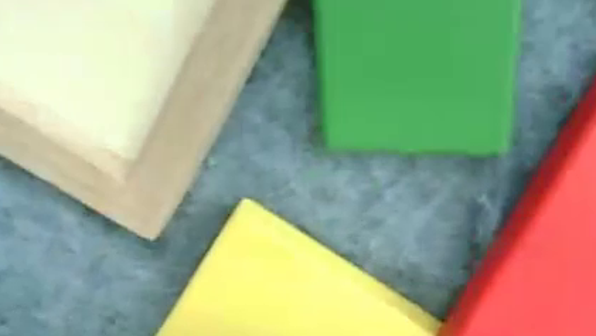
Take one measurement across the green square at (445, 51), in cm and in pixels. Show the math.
Real span: about 3.5 cm
Opposite edges: (317, 51), (517, 51)
Span in pixels = 517 - 317 = 200 px
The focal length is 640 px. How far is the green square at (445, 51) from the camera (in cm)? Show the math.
Depth = focal length * real span / span in pixels = 640 * 3.5 / 200 = 11.2 cm
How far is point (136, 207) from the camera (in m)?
0.13
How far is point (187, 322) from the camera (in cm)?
13.9
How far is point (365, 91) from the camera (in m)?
0.12
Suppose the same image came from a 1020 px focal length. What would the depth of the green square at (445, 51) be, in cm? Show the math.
Depth = focal length * real span / span in pixels = 1020 * 3.5 / 200 = 17.9 cm
